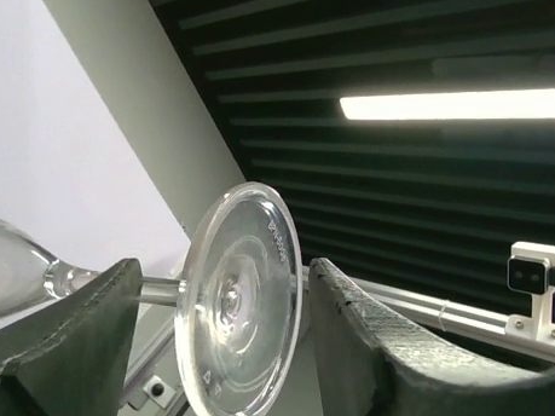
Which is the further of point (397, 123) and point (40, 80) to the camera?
point (397, 123)

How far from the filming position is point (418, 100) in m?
1.541

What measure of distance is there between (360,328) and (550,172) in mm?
1623

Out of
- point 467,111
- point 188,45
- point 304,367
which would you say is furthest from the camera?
point 304,367

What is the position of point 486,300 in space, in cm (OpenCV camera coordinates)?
(85.2, 37.6, 198.0)

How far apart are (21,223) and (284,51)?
136.4cm

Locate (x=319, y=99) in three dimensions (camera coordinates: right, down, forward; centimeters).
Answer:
(16.9, -43.8, 189.6)

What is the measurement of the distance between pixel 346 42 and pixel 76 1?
1.122m

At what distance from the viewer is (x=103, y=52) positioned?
6.381 ft

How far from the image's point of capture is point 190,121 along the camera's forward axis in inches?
89.22

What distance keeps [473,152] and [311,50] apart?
69.0cm

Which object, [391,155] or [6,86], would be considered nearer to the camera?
[6,86]

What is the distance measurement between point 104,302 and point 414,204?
6.182 ft

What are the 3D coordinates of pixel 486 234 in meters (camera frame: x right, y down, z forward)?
(0.767, 0.094, 1.774)

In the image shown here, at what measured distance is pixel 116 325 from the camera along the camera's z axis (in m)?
0.116

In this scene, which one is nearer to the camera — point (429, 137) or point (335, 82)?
point (429, 137)

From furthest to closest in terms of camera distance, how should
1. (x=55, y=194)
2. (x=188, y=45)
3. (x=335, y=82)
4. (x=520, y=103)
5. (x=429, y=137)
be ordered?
(x=188, y=45)
(x=335, y=82)
(x=429, y=137)
(x=520, y=103)
(x=55, y=194)

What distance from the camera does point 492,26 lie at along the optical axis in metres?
1.303

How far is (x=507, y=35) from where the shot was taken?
1288 millimetres

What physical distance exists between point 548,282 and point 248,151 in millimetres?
1976

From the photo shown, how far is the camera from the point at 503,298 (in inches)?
75.29

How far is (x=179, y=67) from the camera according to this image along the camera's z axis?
2.223 m

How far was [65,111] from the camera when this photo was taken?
31.25 inches
